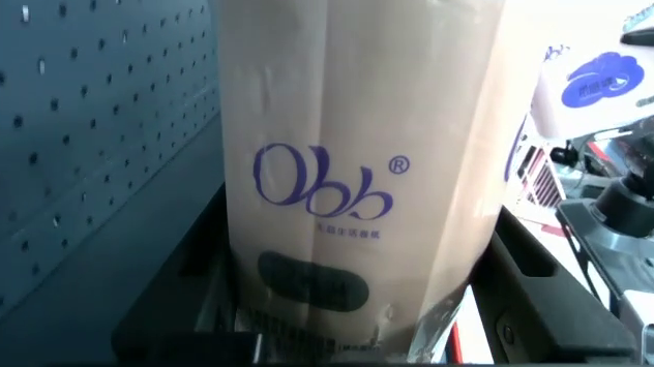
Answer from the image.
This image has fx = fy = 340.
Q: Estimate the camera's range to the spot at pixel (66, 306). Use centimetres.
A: 23.3 centimetres
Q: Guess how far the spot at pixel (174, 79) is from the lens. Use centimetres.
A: 36.5 centimetres
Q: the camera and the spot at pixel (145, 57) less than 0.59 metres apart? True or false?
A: true
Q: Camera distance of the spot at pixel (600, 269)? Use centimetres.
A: 50.3 centimetres
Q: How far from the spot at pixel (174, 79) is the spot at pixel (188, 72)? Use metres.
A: 0.031 metres
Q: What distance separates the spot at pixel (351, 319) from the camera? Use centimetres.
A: 8.0 centimetres
